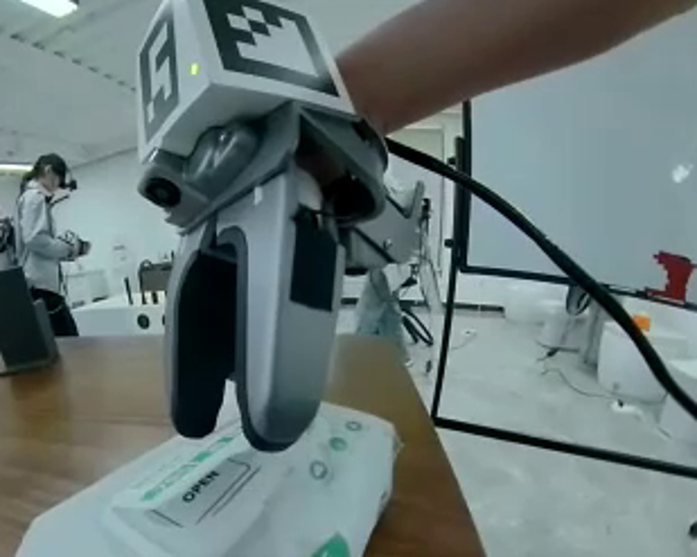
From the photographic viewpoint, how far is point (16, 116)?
2.83 metres

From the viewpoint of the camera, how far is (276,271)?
107 millimetres

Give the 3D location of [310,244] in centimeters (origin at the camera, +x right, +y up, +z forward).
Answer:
(-1.3, 1.2, 11.8)

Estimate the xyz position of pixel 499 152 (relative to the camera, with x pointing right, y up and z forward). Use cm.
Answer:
(37.1, 31.8, 86.7)

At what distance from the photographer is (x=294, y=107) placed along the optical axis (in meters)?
0.12

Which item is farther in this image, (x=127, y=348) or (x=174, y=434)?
(x=127, y=348)

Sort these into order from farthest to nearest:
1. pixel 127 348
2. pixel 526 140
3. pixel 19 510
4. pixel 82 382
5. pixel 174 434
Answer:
pixel 526 140
pixel 127 348
pixel 82 382
pixel 174 434
pixel 19 510

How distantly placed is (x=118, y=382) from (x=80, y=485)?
0.688ft

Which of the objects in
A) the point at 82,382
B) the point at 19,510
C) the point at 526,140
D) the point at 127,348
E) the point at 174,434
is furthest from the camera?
the point at 526,140

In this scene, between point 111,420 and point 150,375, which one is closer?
point 111,420

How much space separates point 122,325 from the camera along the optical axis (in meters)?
1.98

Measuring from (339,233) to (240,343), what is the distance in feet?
0.28

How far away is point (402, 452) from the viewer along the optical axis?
9.44 inches

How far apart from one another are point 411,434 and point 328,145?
23.1 centimetres

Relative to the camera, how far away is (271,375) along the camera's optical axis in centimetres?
9.6

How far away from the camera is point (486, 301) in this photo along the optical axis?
4804mm

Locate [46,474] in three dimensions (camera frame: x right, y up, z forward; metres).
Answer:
(-0.211, -0.126, 0.150)

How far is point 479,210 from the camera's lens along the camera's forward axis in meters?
0.89

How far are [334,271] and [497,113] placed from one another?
91.9 cm

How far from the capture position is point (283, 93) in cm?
11.9

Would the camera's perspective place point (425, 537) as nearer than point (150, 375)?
Yes

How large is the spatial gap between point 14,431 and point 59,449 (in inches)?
3.17

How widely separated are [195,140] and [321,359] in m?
0.10
